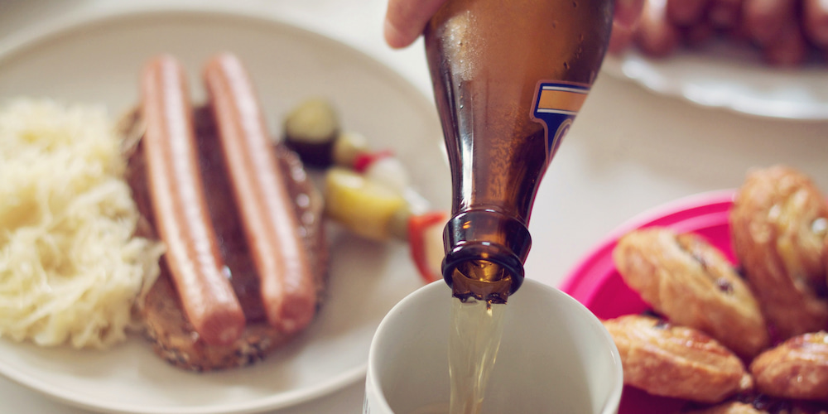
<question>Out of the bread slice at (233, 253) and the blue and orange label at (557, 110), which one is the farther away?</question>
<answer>The bread slice.</answer>
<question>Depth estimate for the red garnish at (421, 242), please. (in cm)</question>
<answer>46.4cm.</answer>
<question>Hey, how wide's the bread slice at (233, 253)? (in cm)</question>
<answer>9.5cm.</answer>
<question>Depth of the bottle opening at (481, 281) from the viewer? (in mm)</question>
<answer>282mm.</answer>
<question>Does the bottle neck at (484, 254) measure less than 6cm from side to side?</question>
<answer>Yes.</answer>
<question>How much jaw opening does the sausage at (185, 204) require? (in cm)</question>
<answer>2.5cm.</answer>
